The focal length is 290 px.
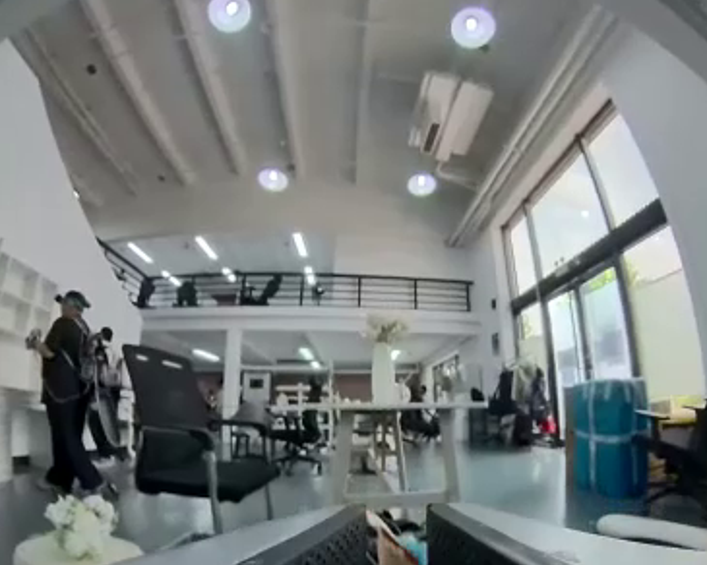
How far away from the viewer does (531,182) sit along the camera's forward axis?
450.9 cm

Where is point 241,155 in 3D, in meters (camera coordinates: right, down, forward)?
(-2.337, -2.703, 6.139)

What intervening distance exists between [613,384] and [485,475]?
5.114 feet

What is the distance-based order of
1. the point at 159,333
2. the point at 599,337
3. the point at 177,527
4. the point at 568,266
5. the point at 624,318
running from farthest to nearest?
1. the point at 159,333
2. the point at 568,266
3. the point at 599,337
4. the point at 624,318
5. the point at 177,527

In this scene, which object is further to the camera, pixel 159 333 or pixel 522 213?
pixel 159 333

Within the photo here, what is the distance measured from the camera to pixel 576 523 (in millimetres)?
974

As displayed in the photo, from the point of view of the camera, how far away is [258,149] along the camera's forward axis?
6.182 meters

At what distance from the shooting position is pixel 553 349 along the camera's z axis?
3.785 meters

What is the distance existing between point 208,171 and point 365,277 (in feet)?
14.142

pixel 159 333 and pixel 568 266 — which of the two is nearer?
pixel 568 266

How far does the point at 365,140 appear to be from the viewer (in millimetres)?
5690

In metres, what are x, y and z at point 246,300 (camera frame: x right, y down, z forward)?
(-2.282, 0.334, 6.270)

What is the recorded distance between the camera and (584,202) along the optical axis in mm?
3447

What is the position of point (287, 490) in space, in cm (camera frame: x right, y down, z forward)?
(-63.6, 176.4, 212.1)

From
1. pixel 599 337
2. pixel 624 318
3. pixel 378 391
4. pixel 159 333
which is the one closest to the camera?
pixel 378 391

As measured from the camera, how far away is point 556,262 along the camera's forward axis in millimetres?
3962

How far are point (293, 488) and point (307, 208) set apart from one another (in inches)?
216.79

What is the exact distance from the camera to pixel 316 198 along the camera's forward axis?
6.584 metres

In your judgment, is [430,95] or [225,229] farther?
[225,229]

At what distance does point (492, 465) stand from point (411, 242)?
191.88 inches

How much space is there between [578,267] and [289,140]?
536.4cm

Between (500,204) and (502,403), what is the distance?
12.042ft

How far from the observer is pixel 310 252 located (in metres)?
6.701
